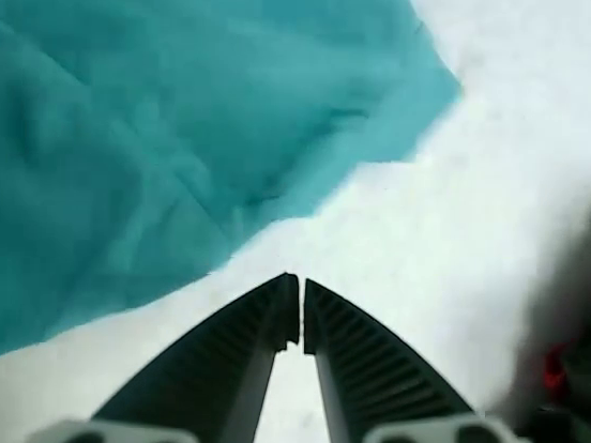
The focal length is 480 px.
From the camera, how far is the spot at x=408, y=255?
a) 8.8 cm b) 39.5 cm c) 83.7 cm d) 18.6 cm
d
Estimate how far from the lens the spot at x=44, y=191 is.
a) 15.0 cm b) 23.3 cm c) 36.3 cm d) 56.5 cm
a
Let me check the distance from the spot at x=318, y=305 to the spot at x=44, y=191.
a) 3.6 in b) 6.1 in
a
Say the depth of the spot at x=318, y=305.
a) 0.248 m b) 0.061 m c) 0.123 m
c
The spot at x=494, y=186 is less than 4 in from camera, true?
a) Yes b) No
b
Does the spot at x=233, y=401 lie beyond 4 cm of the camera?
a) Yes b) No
a
